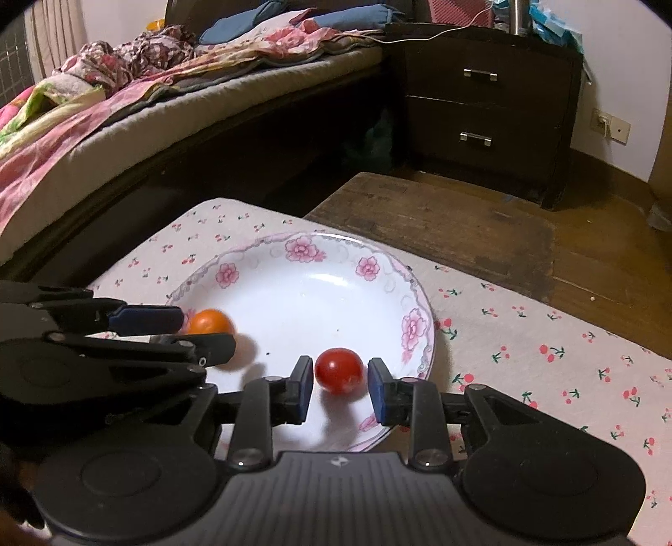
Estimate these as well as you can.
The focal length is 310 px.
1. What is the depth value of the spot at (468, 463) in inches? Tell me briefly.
It's roughly 2.0 inches from the lens.
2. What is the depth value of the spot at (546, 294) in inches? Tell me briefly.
It's roughly 9.3 inches from the lens.
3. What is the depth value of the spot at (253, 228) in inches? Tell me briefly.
It's roughly 12.5 inches from the lens.
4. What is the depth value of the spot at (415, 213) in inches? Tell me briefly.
It's roughly 13.3 inches from the lens.
